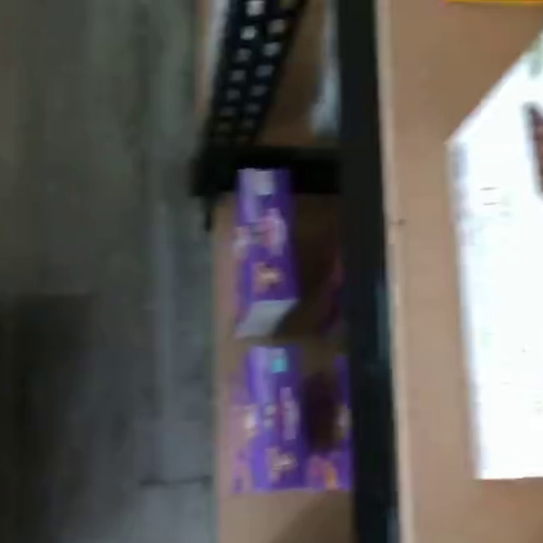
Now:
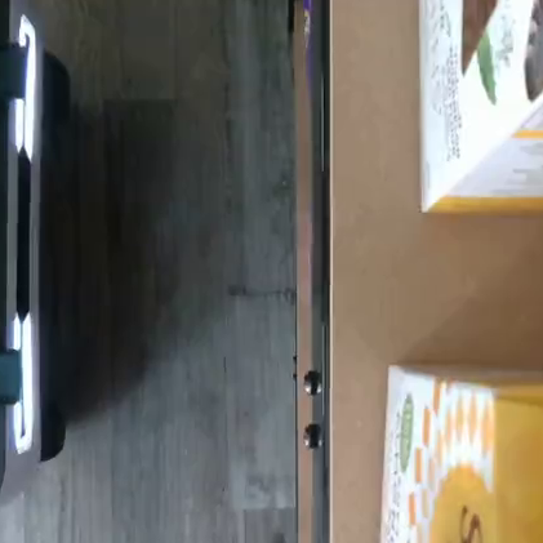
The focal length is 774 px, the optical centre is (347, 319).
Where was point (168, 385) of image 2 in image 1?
out of view
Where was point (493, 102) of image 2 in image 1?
out of view
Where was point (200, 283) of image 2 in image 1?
[112, 474]
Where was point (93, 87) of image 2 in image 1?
[7, 281]
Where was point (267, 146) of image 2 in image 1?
[183, 336]
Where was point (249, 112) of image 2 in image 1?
[165, 305]
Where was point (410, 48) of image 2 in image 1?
[460, 347]
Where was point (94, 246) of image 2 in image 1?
[1, 441]
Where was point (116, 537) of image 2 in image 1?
out of view
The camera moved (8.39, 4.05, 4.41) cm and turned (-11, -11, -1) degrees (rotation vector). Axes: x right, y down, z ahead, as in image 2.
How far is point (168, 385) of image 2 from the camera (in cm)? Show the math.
In image 1: out of view, so can't triangulate
Estimated depth ~ 95.1 cm
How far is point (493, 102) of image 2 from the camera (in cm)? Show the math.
In image 1: out of view, so can't triangulate
Estimated depth ~ 15.8 cm
